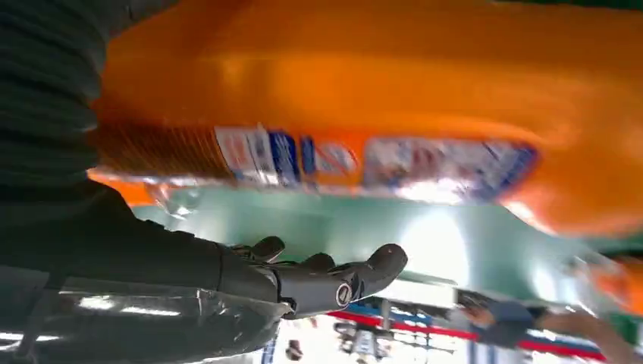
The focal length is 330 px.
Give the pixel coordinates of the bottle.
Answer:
(378, 84)

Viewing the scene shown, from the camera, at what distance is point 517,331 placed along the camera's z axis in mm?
841

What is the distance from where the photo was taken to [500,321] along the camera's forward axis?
933mm

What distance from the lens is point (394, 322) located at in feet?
7.387

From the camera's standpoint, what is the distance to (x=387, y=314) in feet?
7.207
